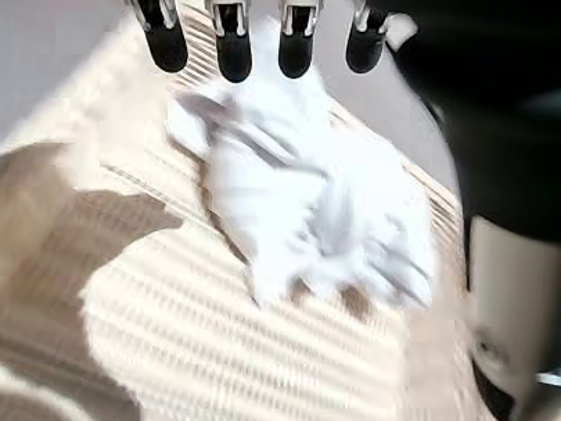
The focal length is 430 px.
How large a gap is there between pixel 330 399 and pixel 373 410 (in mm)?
40

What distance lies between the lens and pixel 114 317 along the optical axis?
23.9 centimetres

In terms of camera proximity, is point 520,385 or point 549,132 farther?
point 520,385

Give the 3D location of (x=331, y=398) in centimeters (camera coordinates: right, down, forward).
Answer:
(3.4, 12.8, 30.9)

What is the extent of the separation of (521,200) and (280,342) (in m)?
0.248

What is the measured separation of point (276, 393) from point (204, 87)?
215 millimetres

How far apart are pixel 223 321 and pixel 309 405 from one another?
3.20 inches

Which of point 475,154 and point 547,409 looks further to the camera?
point 547,409

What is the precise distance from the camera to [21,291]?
220 millimetres

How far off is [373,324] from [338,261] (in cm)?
6.7

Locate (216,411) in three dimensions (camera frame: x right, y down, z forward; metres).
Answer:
(-0.038, 0.117, 0.256)

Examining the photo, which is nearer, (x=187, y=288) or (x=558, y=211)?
(x=558, y=211)

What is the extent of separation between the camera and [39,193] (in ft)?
0.744

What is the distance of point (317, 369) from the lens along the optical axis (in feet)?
1.017

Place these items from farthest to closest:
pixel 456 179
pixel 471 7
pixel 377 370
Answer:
pixel 377 370
pixel 456 179
pixel 471 7

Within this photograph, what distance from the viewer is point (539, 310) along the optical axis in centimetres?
8.5

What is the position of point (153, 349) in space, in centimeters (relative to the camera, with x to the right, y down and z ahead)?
(-7.3, 7.9, 24.5)

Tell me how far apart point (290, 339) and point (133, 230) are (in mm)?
130

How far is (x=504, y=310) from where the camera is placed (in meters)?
0.090

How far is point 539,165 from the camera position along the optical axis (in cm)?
6.5

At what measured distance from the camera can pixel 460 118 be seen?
67 millimetres

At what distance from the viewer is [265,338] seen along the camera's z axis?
0.961 ft

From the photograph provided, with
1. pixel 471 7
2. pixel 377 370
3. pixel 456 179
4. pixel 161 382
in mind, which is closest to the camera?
pixel 471 7
